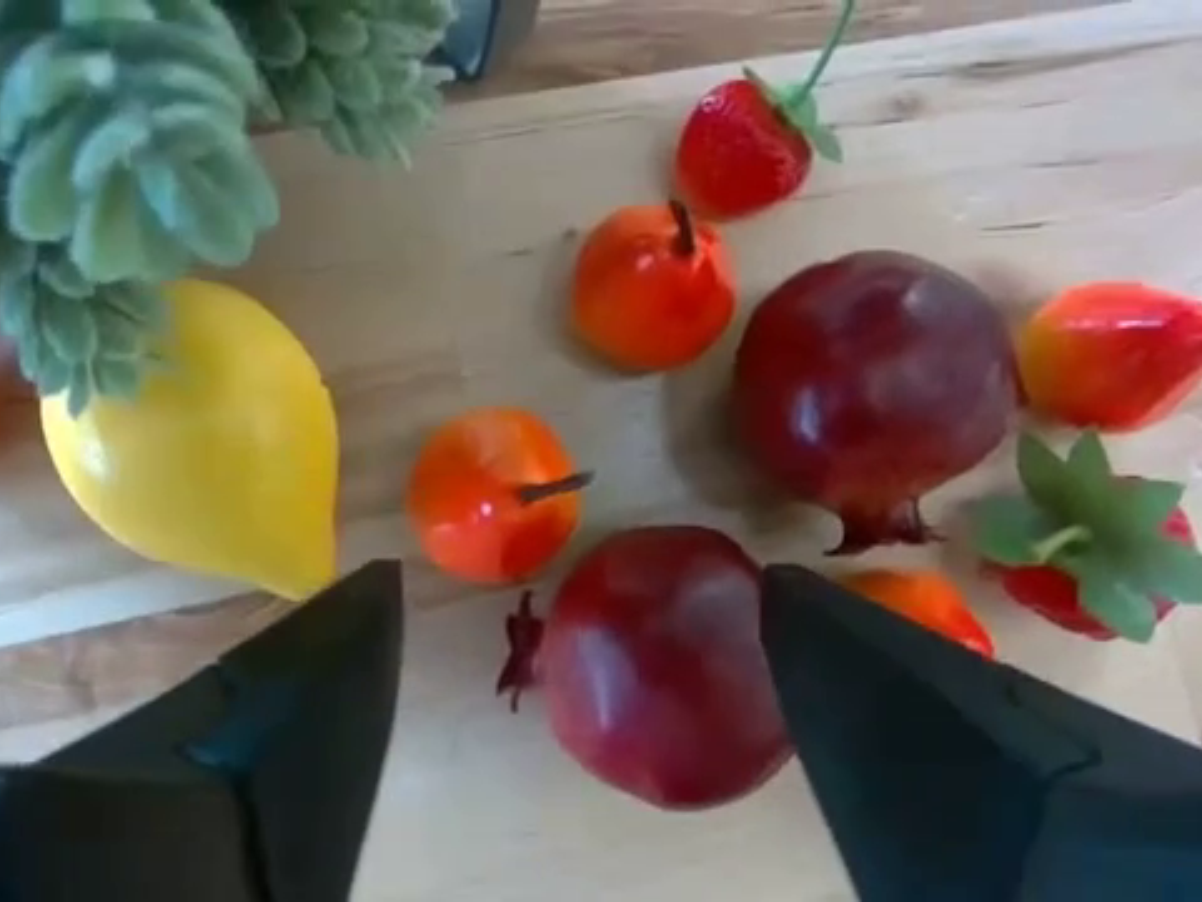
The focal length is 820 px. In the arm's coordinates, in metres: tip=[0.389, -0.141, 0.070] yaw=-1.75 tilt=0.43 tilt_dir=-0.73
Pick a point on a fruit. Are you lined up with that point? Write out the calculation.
Fruit: at (877, 389)
Where the gripper would land: (512, 567)
Gap right in the picture ≈ 0.057 m
Gap up in the picture ≈ 0.032 m
Picture right, in the arm's axes = (cos(yaw), sin(yaw)) = (cos(-1.75), sin(-1.75)) = (-0.178, -0.984)
Picture up, in the arm's axes = (-sin(yaw), cos(yaw)) = (0.984, -0.178)
Move = gap right × picture right + gap up × picture up = 0.057 × (-0.178, -0.984) + 0.032 × (0.984, -0.178) = (0.021, -0.062) m
Goal = tip + move = (0.389, -0.141) + (0.021, -0.062) = (0.410, -0.203) m
Length of the move = √(0.021² + (-0.062)²) = 0.065 m
Lined up (within 0.02 m)? 0.065 ≥ 0.02, so no
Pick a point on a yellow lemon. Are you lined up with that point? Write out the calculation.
Yellow lemon: at (201, 439)
Where the gripper would land: (512, 567)
Gap right in the picture ≈ -0.052 m
Gap up in the picture ≈ 0.023 m
Picture right, in the arm's axes = (cos(yaw), sin(yaw)) = (cos(-1.75), sin(-1.75)) = (-0.178, -0.984)
Picture up, in the arm's axes = (-sin(yaw), cos(yaw)) = (0.984, -0.178)
Move = gap right × picture right + gap up × picture up = -0.052 × (-0.178, -0.984) + 0.023 × (0.984, -0.178) = (0.032, 0.047) m
Goal = tip + move = (0.389, -0.141) + (0.032, 0.047) = (0.421, -0.094) m
Length of the move = √(0.032² + 0.047²) = 0.057 m
Lined up (within 0.02 m)? 0.057 ≥ 0.02, so no
